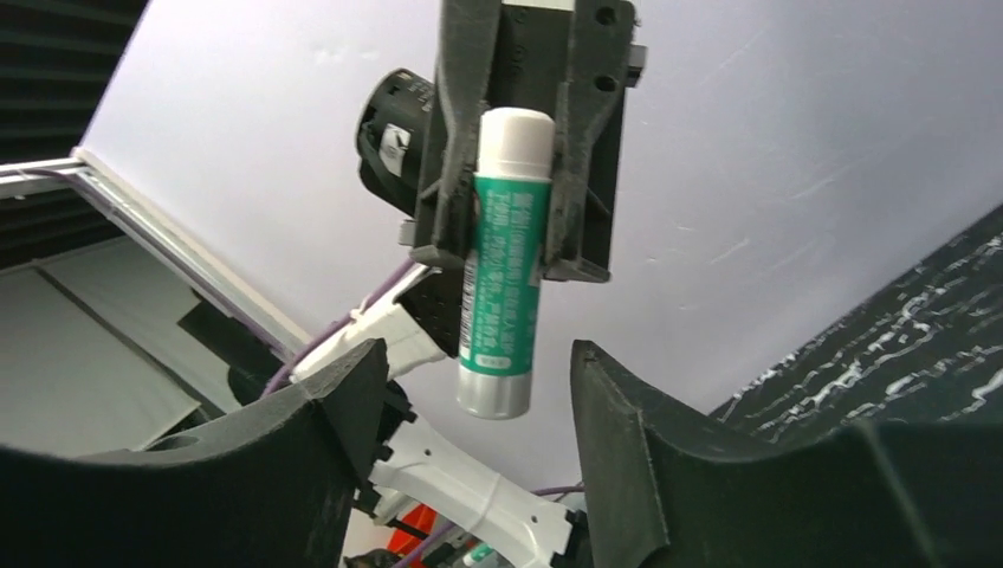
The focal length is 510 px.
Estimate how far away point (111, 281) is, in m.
3.140
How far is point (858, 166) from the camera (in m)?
0.616
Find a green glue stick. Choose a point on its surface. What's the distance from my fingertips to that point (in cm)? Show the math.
Where the fingertips would meet: at (475, 350), depth ≈ 14.9 cm
Green glue stick: at (517, 129), depth ≈ 11.7 cm
Ahead = object depth - fingertip depth = 11.7 - 14.9 = -3.2 cm
Right of the fingertips ≈ 1.1 cm
Down from the fingertips ≈ -5.4 cm
Straight-line distance = √(ahead² + right² + down²) = √((-3.2)² + 1.1² + (-5.4)²) = 6.4 cm
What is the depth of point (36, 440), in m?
2.514
